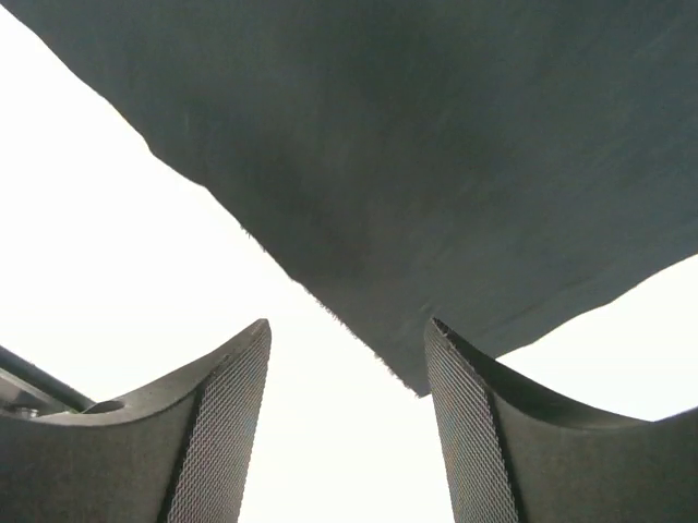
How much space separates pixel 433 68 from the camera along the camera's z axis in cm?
15.4

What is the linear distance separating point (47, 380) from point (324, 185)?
227 mm

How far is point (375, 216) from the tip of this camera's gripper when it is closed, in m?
0.06

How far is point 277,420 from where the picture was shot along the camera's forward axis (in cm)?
28.1

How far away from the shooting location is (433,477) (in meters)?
0.31

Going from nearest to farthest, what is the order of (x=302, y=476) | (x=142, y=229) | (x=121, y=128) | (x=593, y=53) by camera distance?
(x=593, y=53)
(x=121, y=128)
(x=142, y=229)
(x=302, y=476)

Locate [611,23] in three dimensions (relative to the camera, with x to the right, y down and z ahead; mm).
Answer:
(89, -82, 143)

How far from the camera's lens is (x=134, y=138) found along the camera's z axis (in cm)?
17.9

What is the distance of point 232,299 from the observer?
8.83 inches

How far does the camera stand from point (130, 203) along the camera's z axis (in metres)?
0.20

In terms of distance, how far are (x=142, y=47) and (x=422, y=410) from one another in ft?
0.78

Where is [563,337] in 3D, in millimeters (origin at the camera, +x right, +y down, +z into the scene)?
(113, 38, 226)

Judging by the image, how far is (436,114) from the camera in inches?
6.48

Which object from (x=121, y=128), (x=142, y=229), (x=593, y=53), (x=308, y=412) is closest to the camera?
(x=593, y=53)

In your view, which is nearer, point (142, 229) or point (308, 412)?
point (142, 229)

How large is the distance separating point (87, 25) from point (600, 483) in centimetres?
19.6

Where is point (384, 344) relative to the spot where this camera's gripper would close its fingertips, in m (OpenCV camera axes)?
(0.021, 0.024, 0.087)

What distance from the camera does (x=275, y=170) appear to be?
0.18 metres

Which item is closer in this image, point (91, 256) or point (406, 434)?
point (91, 256)

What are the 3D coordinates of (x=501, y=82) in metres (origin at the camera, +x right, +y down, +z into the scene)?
(0.056, -0.068, 0.156)

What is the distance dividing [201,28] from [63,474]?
0.15m

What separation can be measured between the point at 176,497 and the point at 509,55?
0.533ft

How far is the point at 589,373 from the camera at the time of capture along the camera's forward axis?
9.41 inches

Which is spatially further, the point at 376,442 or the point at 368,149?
the point at 376,442

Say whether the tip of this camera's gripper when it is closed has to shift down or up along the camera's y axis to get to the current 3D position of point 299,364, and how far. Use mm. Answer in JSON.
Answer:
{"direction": "down", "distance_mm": 38}

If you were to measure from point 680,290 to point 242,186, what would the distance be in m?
0.21

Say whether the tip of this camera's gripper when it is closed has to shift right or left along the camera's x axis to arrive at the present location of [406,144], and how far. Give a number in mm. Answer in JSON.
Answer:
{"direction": "right", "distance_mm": 24}
